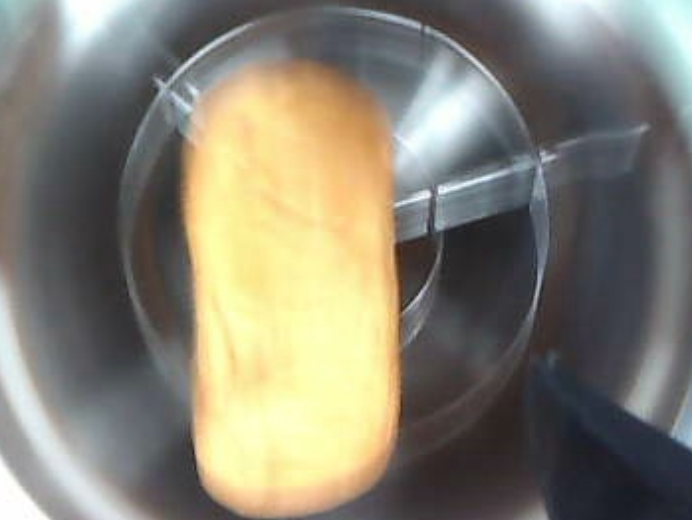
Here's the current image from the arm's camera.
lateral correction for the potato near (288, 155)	right 8 millimeters
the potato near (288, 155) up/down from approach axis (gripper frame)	up 11 millimeters
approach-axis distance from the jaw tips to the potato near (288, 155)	67 millimeters
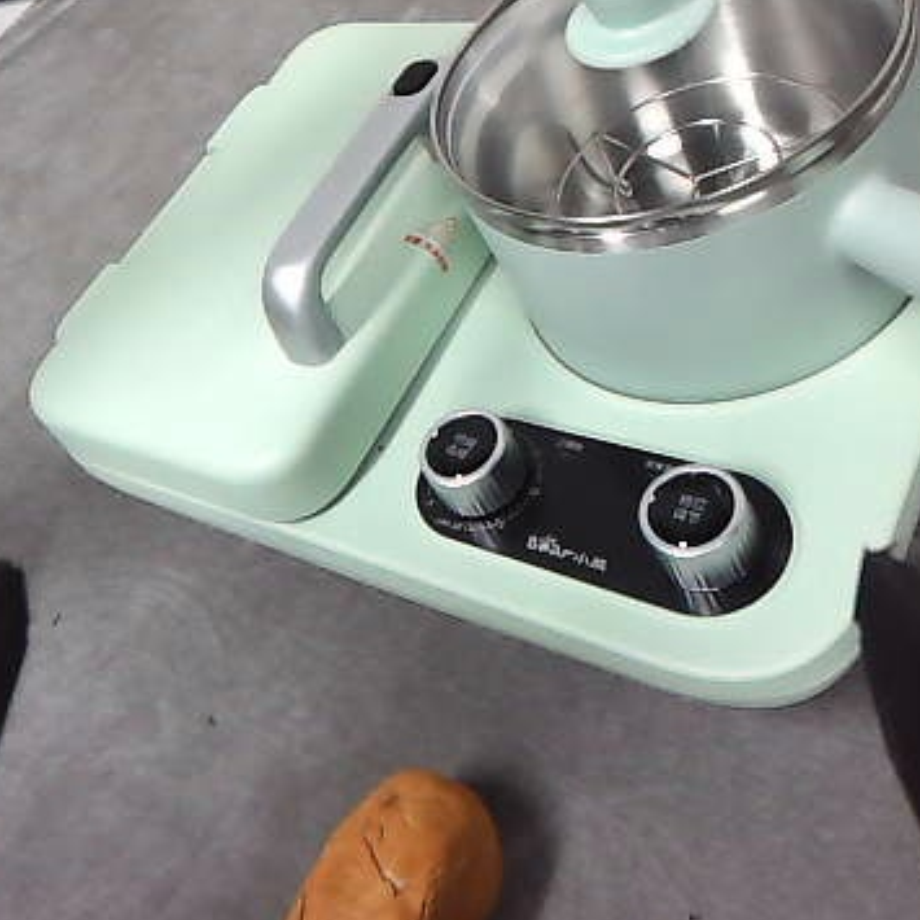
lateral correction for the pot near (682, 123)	right 81 millimeters
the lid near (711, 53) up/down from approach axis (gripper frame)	up 12 millimeters
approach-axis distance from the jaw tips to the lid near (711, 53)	292 millimeters
